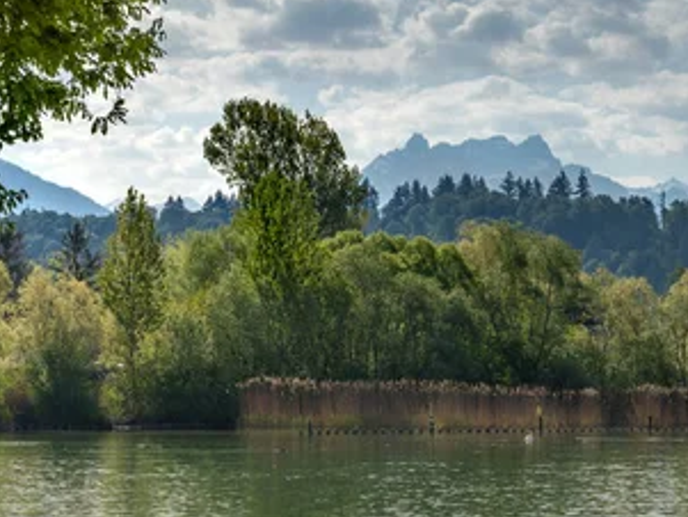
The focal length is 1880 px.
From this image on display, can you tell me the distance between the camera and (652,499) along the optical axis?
43156 mm

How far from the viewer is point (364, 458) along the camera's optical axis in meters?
61.8

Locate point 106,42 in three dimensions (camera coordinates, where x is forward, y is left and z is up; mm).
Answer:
(17233, 2149, 1954)

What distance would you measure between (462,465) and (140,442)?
23338 millimetres

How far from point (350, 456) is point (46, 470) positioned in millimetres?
11120

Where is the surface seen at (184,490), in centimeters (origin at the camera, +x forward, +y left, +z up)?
(4687, 397, -576)

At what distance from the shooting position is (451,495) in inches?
1757

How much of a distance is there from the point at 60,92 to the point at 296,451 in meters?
50.9

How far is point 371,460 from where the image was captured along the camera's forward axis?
6027 cm

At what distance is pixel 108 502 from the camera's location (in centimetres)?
4359

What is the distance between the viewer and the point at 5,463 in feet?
203

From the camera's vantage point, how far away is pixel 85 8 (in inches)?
618

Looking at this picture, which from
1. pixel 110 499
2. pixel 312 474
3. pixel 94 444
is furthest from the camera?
pixel 94 444

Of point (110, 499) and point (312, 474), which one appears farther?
point (312, 474)

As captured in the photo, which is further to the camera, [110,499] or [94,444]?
[94,444]

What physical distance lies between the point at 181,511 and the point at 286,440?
1440 inches

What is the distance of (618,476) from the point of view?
5195cm

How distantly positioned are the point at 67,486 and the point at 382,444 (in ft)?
79.2

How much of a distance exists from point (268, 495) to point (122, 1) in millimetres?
28616

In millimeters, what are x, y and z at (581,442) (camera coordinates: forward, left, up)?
(74982, -9519, -7369)

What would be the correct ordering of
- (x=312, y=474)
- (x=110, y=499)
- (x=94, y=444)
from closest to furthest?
1. (x=110, y=499)
2. (x=312, y=474)
3. (x=94, y=444)

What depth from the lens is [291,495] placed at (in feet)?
148
